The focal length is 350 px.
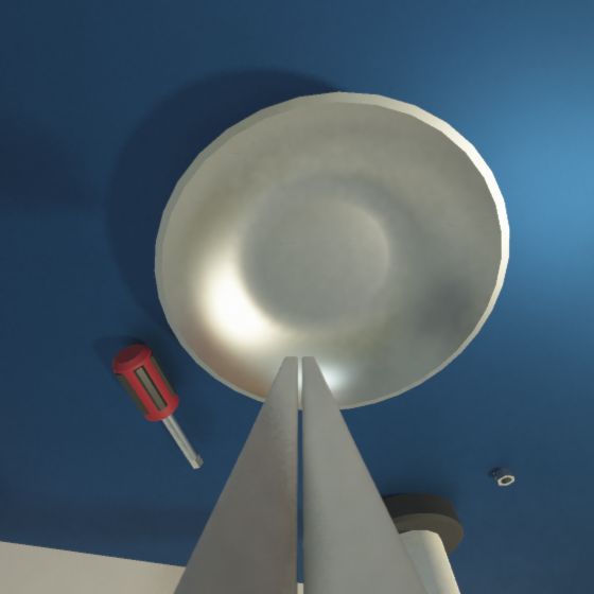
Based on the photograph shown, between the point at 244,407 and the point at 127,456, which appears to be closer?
the point at 244,407

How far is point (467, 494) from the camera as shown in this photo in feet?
1.015

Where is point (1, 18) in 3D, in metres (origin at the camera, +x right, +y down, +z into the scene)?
(-0.112, -0.105, 0.132)

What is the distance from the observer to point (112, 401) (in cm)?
23.6

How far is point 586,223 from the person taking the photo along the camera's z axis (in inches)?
7.19

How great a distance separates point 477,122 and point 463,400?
7.10 inches

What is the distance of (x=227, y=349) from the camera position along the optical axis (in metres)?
0.190

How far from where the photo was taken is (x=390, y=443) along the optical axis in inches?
10.61

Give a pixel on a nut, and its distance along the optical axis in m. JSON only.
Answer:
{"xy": [504, 476], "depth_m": 0.285}

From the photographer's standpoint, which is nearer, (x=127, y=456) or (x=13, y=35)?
(x=13, y=35)

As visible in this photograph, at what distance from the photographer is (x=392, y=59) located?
0.143 metres

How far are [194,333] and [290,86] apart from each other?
0.398ft

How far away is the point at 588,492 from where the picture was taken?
31.4 centimetres

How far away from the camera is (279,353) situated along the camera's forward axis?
0.204m

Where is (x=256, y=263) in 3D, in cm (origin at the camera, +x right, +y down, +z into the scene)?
(-2.1, -1.8, 18.3)

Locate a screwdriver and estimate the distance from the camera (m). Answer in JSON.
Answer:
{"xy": [153, 394], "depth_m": 0.204}

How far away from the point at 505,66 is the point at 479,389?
19.2 centimetres

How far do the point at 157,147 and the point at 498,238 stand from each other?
0.155 m

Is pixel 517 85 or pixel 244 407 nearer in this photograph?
pixel 517 85

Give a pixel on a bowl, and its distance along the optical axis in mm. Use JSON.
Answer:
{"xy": [332, 247], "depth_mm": 180}
